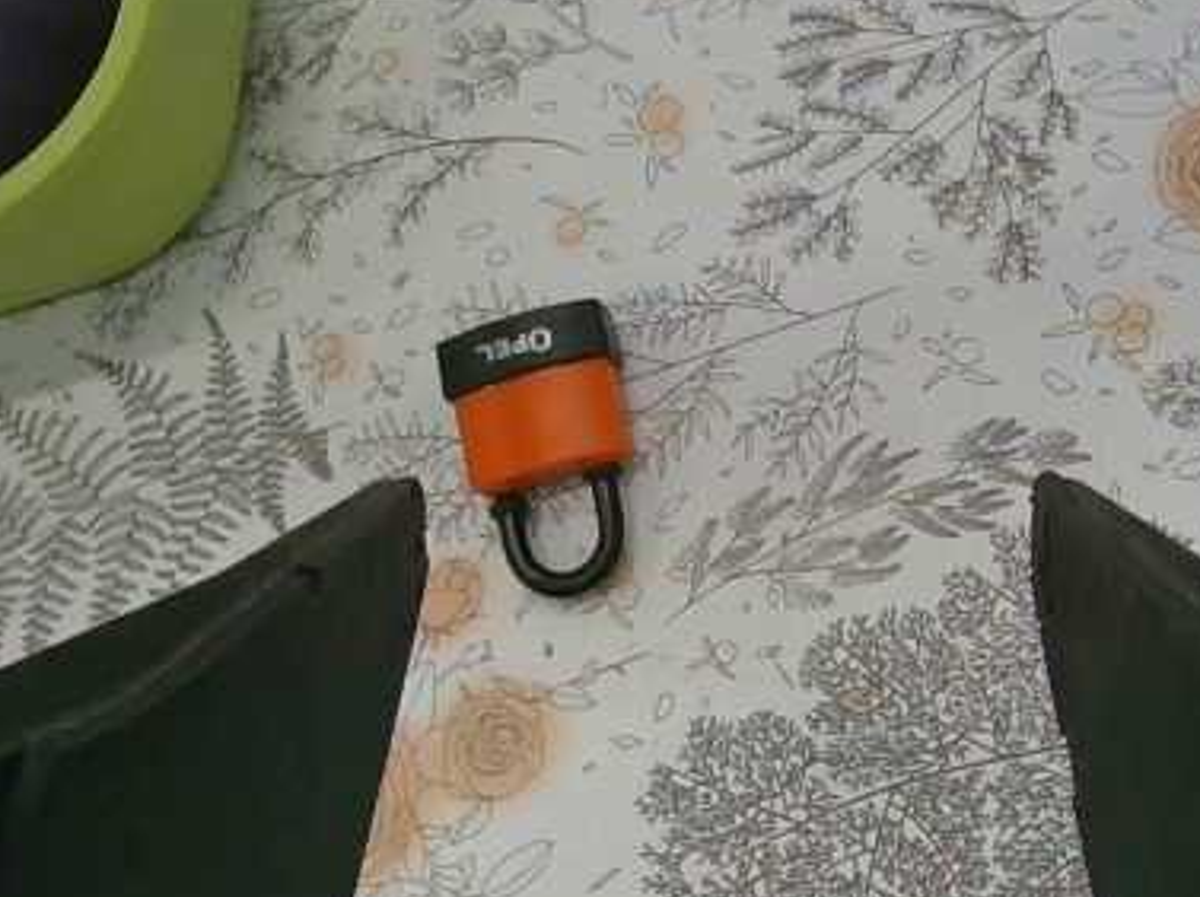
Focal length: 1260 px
Input: The orange-and-black padlock width, in cm?
Output: 4 centimetres
Input: Work out how long the orange-and-black padlock is. Report lengths in cm.
Output: 7 centimetres
